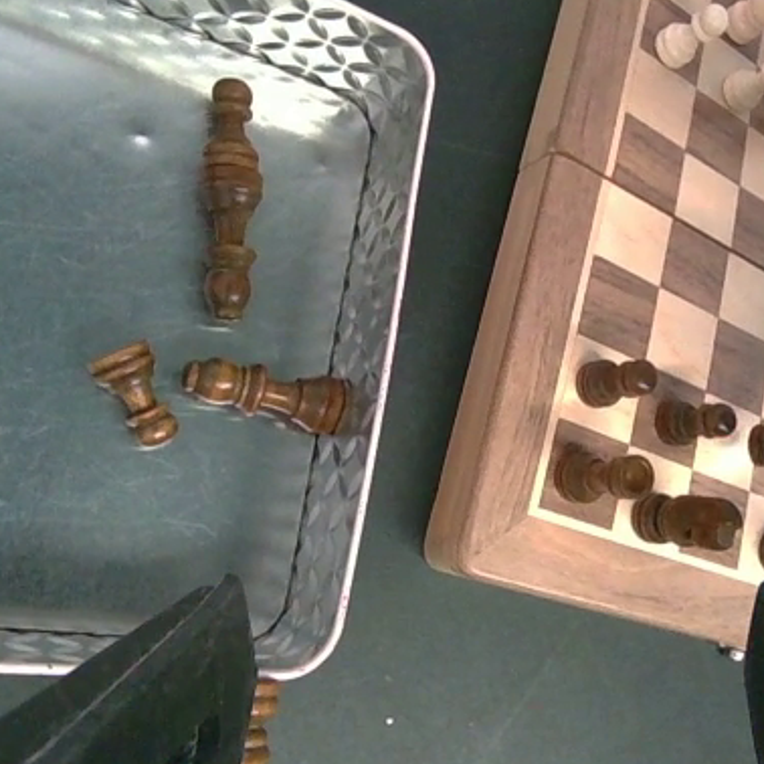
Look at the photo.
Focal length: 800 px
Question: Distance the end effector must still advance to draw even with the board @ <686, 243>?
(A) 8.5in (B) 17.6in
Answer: A

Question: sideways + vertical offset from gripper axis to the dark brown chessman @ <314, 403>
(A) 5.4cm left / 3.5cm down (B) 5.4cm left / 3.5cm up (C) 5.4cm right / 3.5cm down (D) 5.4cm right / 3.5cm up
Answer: A

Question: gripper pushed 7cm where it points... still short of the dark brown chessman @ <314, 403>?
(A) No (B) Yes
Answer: B

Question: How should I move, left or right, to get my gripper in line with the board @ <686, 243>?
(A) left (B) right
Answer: B

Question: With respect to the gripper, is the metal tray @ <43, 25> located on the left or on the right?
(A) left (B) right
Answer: A

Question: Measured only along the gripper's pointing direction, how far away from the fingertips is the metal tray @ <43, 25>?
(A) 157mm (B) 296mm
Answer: A

